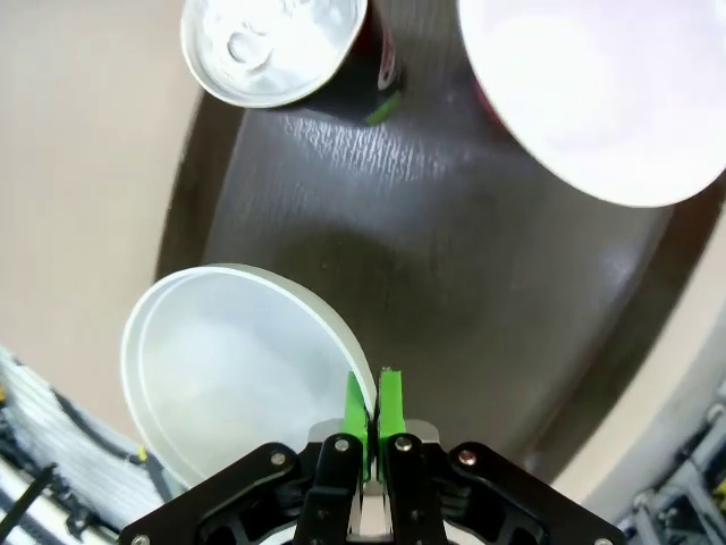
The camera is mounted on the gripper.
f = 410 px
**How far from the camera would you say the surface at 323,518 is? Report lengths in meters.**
That's 0.076 m.

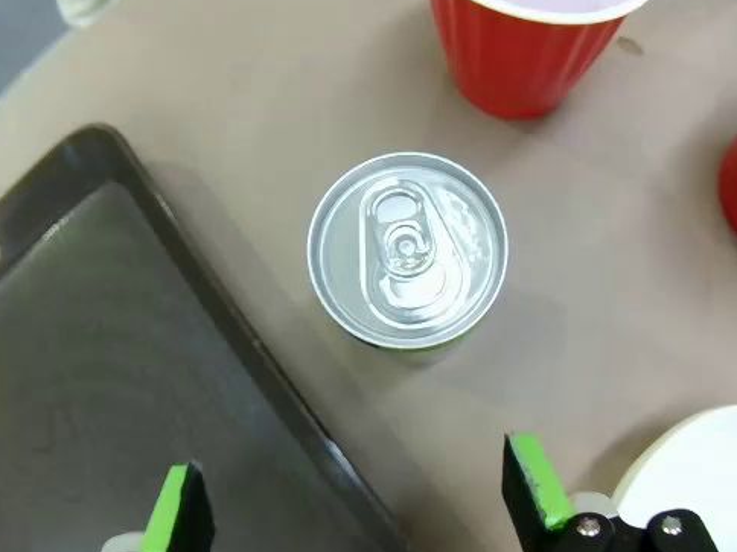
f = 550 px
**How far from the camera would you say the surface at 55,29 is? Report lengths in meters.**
That's 1.225 m.

